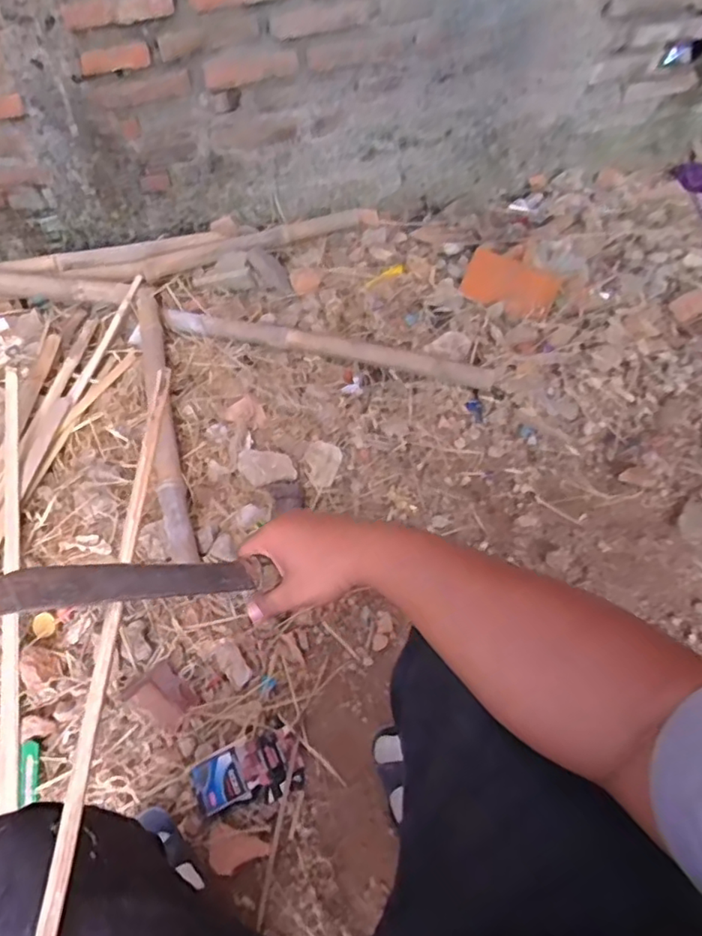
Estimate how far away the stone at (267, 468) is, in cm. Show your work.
Opposite edges: (236, 469), (296, 469)
Real size ≈ 10.6 cm
Apparent size = 296 - 236 = 60 px
Focal length ≈ 600 px
Distance = focal length · real size / apparent size = 600 · 10.6 / 60 = 106.0 cm
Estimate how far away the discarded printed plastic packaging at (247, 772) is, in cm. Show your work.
Opposite edges: (196, 801), (300, 748)
Real size ≈ 15.4 cm
Apparent size = √((300 - 196)² + (801 - 748)²) = 117 px
Distance = focal length · real size / apparent size = 600 · 15.4 / 117 = 79.0 cm
